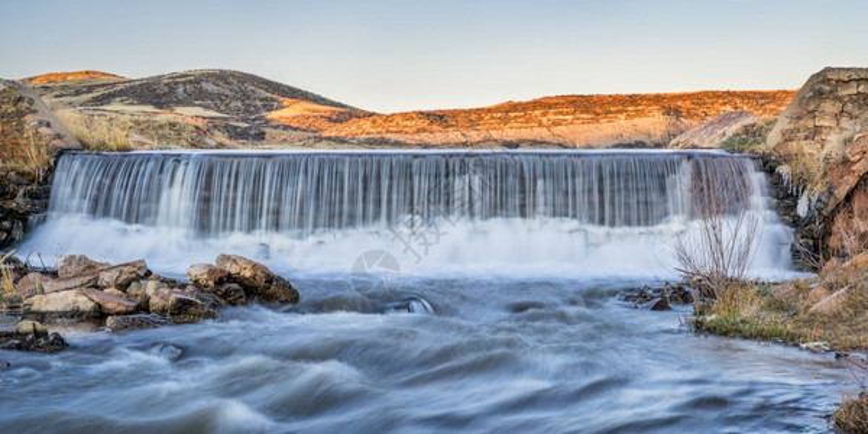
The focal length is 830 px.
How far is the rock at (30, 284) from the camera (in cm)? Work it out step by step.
Edges: (18, 280), (47, 280)
Real size: about 31.3 cm
Apparent size = 47 - 18 = 29 px
Depth = focal length * real size / apparent size = 830 * 31.3 / 29 = 895.8 cm
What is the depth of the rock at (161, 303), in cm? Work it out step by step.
Edges: (161, 288), (161, 315)
Real size: about 27.5 cm
Apparent size = 315 - 288 = 27 px
Depth = focal length * real size / apparent size = 830 * 27.5 / 27 = 845.4 cm
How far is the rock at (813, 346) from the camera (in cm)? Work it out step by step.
Edges: (799, 346), (830, 346)
Real size: about 25.4 cm
Apparent size = 830 - 799 = 31 px
Depth = focal length * real size / apparent size = 830 * 25.4 / 31 = 680.1 cm
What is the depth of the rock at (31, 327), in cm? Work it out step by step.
Edges: (15, 327), (47, 329)
Real size: about 28.7 cm
Apparent size = sqrt((47 - 15)^2 + (329 - 327)^2) = 32 px
Depth = focal length * real size / apparent size = 830 * 28.7 / 32 = 744.4 cm
